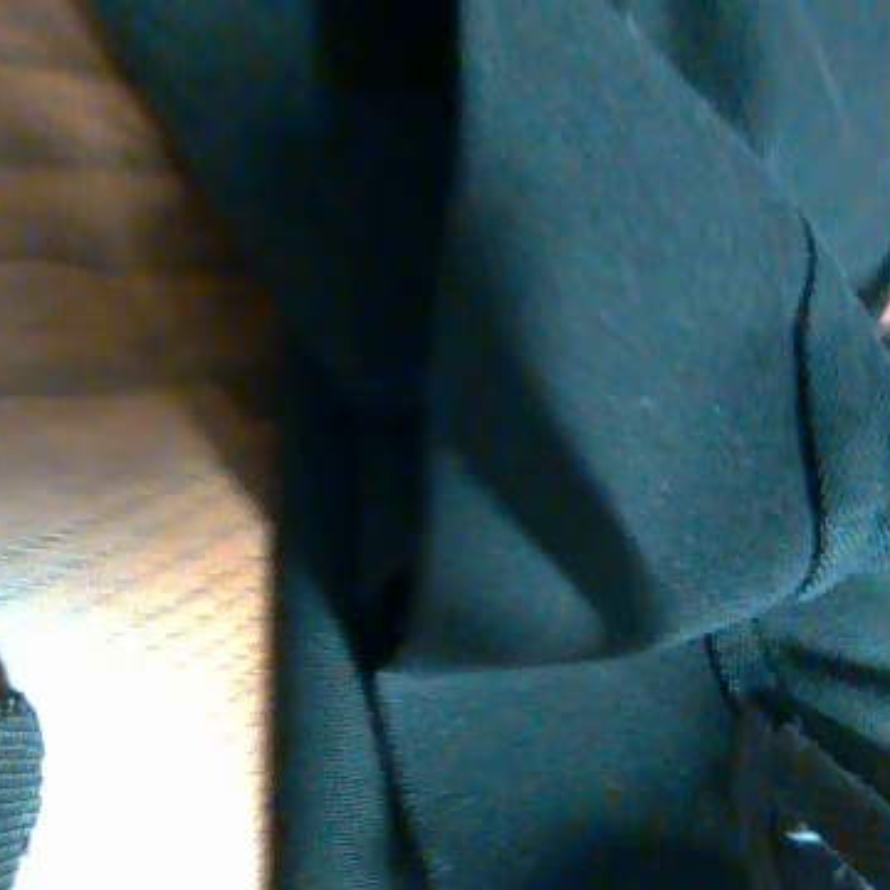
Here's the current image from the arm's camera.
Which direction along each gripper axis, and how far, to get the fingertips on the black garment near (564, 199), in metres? Right: 0.024 m, up: 0.057 m, forward: 0.027 m.
